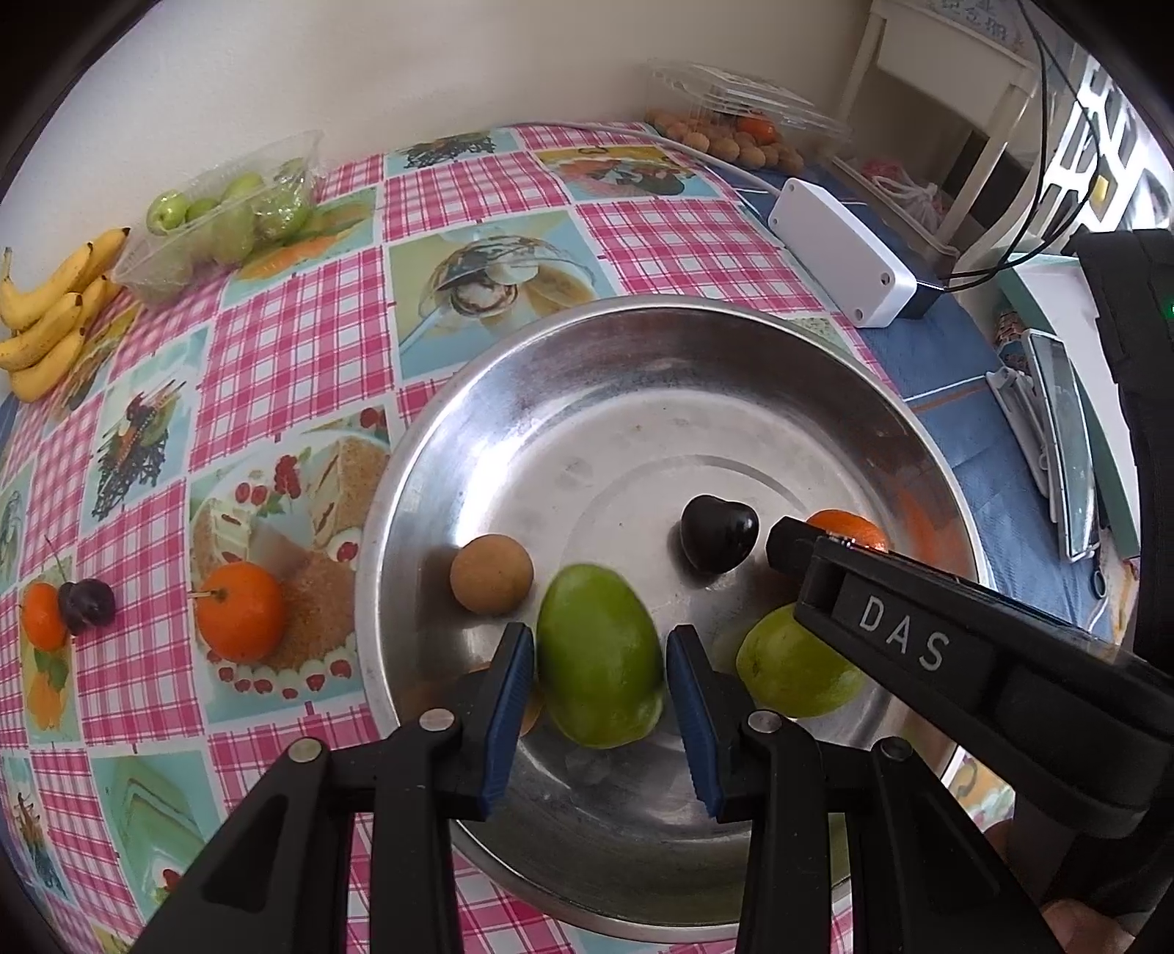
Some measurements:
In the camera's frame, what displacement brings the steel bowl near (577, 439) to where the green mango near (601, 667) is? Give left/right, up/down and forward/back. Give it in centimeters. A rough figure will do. 1 to the right, then 7 down, then 6 back
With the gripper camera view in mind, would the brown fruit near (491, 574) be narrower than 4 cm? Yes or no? Yes.
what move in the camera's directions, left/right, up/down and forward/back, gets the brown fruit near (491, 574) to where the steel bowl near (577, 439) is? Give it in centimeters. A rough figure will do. 2 to the right, then 5 up, then 4 forward
